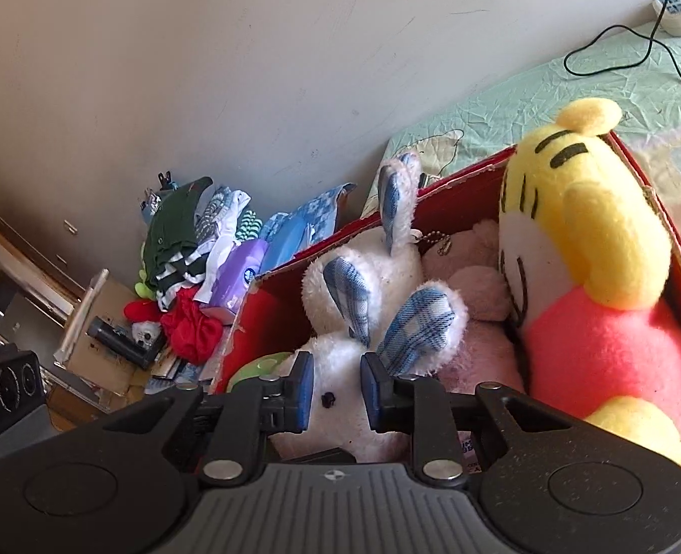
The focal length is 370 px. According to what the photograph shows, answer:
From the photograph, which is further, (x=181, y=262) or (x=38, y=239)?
(x=38, y=239)

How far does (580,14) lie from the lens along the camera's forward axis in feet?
1.218

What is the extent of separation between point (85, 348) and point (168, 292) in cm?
53.5

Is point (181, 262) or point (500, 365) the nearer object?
point (500, 365)

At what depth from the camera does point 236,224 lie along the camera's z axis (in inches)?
30.61

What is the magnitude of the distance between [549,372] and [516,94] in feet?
1.617

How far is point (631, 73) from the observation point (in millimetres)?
309

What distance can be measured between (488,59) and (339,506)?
0.637 metres

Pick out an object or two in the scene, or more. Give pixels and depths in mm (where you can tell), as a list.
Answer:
- red box (677, 264)
- white rabbit (341, 385): 158 mm
- yellow tiger toy (587, 254): 106 mm

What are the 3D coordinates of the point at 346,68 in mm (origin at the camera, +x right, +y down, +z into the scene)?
(11, -367, 590)

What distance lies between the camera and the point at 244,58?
61.4 cm

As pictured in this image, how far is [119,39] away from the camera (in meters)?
0.609

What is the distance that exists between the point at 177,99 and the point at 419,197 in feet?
2.456

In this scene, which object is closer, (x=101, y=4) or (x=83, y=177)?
(x=101, y=4)

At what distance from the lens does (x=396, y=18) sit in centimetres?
48.9

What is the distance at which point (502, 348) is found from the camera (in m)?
0.148

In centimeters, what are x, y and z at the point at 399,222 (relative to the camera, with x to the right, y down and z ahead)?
(3.0, -2.7, 18.6)

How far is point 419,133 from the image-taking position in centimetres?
59.4
